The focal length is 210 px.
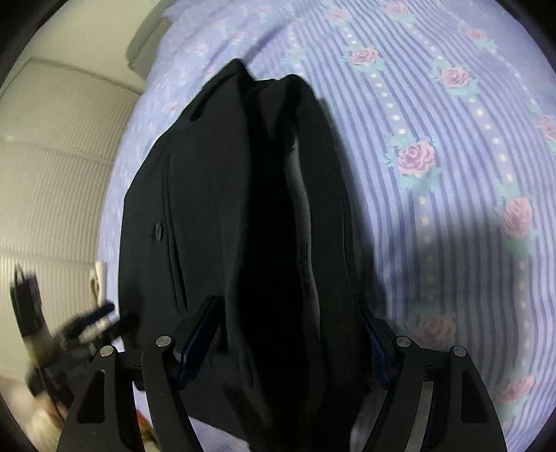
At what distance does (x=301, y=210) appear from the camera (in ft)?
0.34

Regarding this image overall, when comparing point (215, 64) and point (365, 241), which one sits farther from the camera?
point (215, 64)

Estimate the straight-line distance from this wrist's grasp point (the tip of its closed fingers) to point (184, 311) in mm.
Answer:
74

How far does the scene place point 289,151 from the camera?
0.362 feet

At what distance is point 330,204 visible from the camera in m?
0.09

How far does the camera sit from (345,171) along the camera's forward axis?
9.7cm

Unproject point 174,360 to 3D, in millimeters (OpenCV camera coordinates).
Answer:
(-40, 45, 65)

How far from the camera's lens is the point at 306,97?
0.11 m

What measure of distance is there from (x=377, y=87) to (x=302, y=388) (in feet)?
0.53

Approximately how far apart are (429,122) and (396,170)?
0.104 feet

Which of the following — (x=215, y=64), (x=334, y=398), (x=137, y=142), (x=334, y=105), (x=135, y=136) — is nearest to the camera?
(x=334, y=398)

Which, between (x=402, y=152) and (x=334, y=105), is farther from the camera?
(x=334, y=105)

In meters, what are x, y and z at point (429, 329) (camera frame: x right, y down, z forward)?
(0.064, 0.038, 0.069)

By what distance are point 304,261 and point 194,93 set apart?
0.951ft

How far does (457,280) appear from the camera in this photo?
2.44 inches

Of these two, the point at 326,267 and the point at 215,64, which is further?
the point at 215,64

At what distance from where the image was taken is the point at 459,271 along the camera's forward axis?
0.06 metres

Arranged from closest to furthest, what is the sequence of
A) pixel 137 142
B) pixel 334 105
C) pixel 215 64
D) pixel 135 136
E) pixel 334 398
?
pixel 334 398, pixel 334 105, pixel 215 64, pixel 137 142, pixel 135 136

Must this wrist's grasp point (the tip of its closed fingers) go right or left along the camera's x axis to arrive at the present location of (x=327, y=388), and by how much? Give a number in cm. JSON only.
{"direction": "right", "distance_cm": 2.0}

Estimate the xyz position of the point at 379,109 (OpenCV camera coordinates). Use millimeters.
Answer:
(51, -67, 86)

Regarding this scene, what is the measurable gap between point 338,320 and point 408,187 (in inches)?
2.48

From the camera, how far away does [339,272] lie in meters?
0.09

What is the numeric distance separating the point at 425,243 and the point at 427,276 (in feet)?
0.04

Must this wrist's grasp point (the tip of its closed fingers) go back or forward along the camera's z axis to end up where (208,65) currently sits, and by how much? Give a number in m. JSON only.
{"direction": "forward", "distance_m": 0.104}

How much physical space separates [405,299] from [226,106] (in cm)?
14.9

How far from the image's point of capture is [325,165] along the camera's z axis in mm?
95

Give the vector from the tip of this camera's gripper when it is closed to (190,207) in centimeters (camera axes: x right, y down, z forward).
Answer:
(-6.7, -6.1, 1.7)
